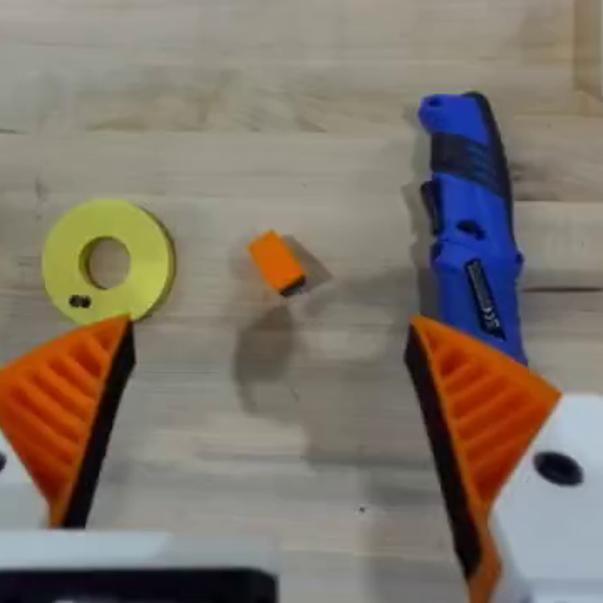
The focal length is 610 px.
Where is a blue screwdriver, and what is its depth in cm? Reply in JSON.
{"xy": [473, 218], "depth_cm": 37.7}
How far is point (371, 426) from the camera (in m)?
0.415
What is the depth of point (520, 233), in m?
0.413
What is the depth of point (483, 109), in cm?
38.6
